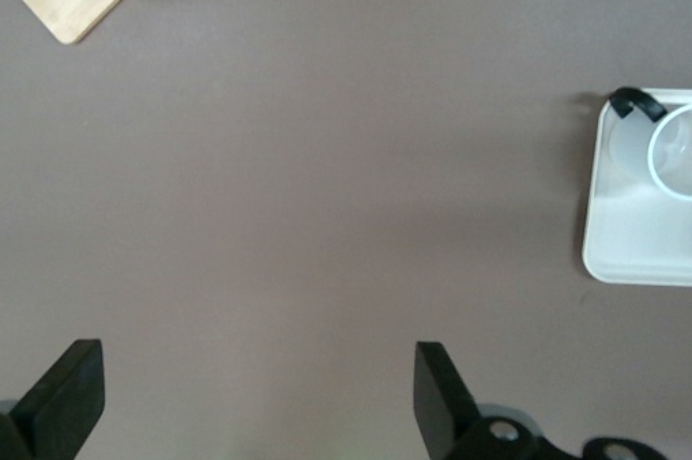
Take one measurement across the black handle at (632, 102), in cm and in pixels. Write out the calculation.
Real size ≈ 5.5 cm
Endpoints: (609, 100), (665, 107)
Size in pixels = √((665 - 609)² + (107 - 100)²) = 56 px
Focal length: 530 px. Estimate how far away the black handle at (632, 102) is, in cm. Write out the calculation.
Distance from the camera = focal length × real size / size in pixels = 530 × 5.5 / 56 = 52.1 cm
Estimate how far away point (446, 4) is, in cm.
57.7
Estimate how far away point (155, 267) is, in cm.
65.6
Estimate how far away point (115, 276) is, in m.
0.662
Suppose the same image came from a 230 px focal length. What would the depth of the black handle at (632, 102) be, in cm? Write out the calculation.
Distance from the camera = focal length × real size / size in pixels = 230 × 5.5 / 56 = 22.6 cm
